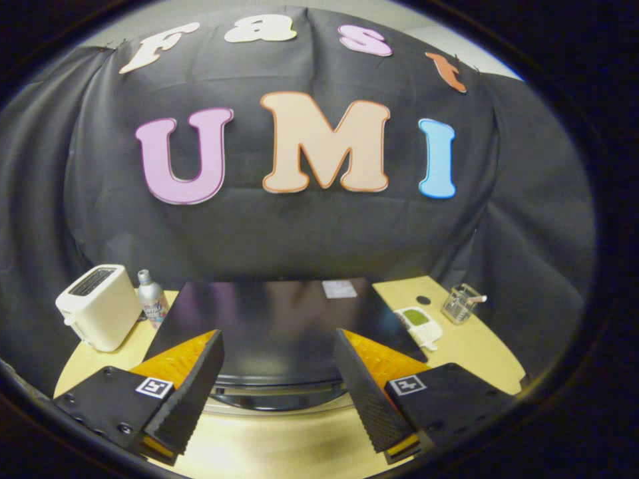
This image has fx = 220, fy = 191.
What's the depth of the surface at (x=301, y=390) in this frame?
~6.4 inches
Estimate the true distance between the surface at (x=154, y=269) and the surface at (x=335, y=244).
~23.4 inches
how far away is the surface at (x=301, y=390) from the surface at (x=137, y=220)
~26.7 inches
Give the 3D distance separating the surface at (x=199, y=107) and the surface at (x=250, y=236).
~17.8 inches
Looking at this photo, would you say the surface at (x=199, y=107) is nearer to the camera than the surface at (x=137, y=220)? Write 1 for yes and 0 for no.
1
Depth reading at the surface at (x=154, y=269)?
~22.1 inches
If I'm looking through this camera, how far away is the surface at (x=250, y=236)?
~23.0 inches
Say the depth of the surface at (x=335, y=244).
~25.1 inches
